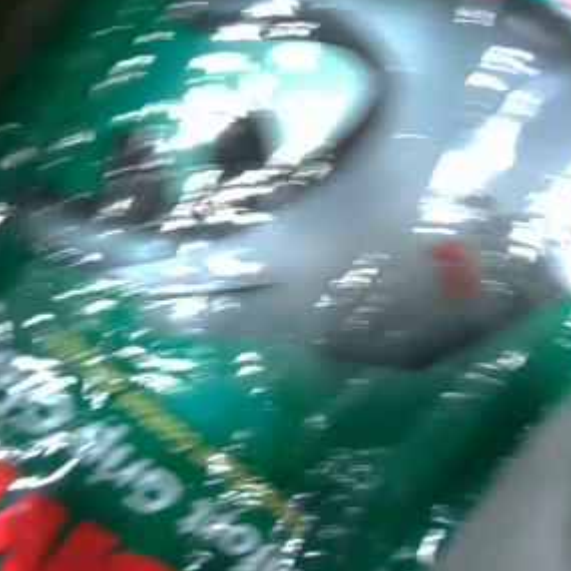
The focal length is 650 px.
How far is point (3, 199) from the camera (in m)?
0.12
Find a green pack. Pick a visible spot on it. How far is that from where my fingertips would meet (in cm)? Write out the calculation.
Where the fingertips would meet: pixel (332, 538), depth ≈ 9.5 cm
Green pack: pixel (351, 179), depth ≈ 12.3 cm
Ahead = object depth - fingertip depth = 12.3 - 9.5 = 2.8 cm
Right of the fingertips ≈ 0.3 cm
Down from the fingertips ≈ -5.8 cm
Straight-line distance = √(ahead² + right² + down²) = √(2.8² + 0.3² + (-5.8)²) = 6.4 cm
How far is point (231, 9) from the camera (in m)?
0.12
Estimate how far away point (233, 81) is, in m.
0.12
